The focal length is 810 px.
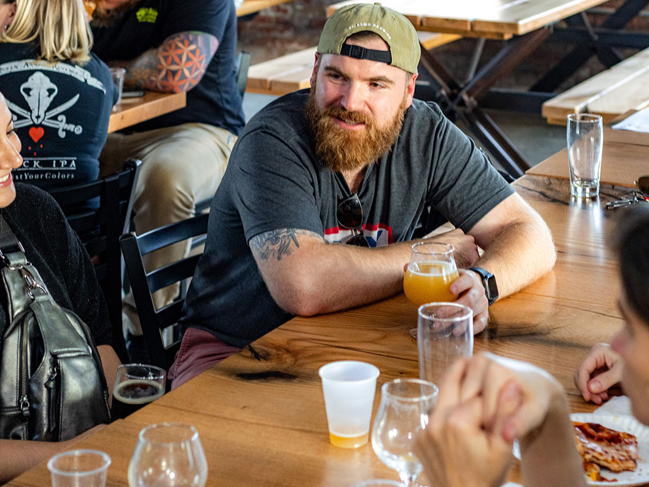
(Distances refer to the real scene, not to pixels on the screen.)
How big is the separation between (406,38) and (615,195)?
829 mm

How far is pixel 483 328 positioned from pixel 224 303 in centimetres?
68

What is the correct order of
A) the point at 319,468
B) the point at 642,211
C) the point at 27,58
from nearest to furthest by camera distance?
the point at 642,211, the point at 319,468, the point at 27,58

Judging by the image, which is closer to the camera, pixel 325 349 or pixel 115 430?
pixel 115 430

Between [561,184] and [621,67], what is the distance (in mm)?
2980

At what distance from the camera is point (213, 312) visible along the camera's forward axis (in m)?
1.98

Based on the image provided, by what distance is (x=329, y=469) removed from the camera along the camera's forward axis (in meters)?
1.10

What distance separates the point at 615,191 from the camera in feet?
7.94

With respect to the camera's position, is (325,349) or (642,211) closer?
(642,211)

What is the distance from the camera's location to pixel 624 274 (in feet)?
2.82

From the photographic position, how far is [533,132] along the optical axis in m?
6.73

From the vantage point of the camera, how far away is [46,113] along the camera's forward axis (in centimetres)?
285

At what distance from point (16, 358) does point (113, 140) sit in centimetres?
238

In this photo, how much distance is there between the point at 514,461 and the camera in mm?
1119

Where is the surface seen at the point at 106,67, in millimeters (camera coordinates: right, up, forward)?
(-819, 663, 3046)

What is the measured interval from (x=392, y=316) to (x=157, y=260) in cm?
191

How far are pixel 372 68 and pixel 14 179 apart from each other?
1467 mm

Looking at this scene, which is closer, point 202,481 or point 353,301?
point 202,481

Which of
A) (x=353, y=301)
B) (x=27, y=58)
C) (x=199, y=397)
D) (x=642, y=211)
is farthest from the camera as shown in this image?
(x=27, y=58)

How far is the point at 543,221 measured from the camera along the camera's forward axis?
207cm

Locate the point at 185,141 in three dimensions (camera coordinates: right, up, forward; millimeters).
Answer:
(-629, 460, 3661)

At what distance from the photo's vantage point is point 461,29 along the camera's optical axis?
14.1 ft

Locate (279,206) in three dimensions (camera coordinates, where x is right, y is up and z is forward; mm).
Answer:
(-102, 85, 1842)
